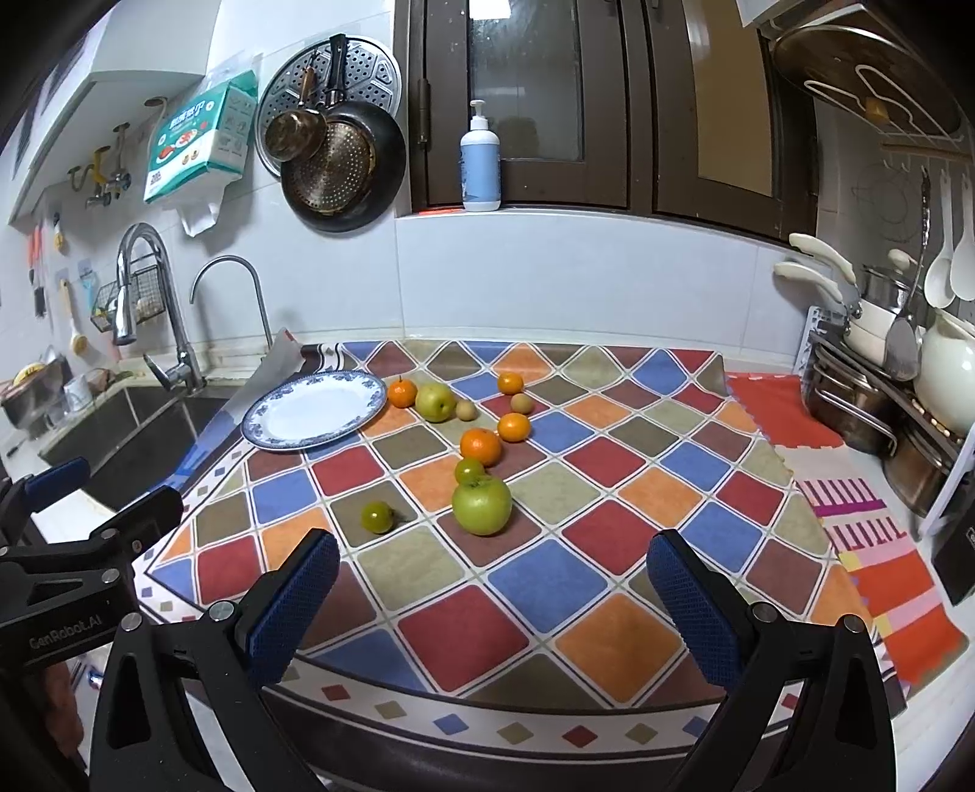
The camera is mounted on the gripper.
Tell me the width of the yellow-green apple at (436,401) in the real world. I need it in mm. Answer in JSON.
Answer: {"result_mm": 52}
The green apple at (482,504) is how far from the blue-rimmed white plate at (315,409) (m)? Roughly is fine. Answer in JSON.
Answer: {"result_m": 0.33}
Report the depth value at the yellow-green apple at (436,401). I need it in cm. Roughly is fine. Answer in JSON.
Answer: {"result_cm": 45}
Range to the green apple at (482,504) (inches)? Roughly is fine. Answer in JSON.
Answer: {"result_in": 11}
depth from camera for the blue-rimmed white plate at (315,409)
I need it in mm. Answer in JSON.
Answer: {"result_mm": 500}
